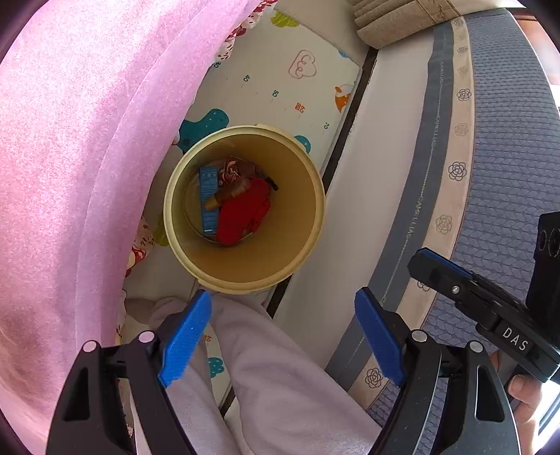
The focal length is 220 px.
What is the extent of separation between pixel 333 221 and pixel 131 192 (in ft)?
1.672

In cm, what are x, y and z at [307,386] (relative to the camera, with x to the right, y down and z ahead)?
(4.2, 24.7, 28.0)

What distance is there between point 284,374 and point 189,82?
0.435 metres

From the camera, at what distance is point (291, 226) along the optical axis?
1.621 feet

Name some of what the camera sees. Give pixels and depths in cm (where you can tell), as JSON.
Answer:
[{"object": "blue box", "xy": [205, 195], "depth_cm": 53.0}, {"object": "amber bottle", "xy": [230, 194], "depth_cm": 53.3}, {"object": "red pouch", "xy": [242, 214], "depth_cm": 55.8}, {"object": "yellow round bin", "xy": [293, 259], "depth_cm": 42.2}, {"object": "pink blanket-covered bed", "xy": [66, 155]}]

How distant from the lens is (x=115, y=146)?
133 mm

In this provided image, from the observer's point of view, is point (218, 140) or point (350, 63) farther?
point (350, 63)

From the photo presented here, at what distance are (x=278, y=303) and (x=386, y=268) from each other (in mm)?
417

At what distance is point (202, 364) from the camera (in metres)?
0.383

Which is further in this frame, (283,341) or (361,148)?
(361,148)

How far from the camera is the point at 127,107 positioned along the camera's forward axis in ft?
0.393

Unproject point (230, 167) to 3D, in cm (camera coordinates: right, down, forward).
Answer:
(-12.4, -15.1, 53.8)

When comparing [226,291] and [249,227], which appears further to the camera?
[249,227]

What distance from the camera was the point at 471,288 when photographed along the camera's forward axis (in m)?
0.097

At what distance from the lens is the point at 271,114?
1.980ft

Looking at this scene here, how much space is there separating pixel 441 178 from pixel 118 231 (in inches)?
19.56

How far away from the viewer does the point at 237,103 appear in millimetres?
557

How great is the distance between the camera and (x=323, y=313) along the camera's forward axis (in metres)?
0.523
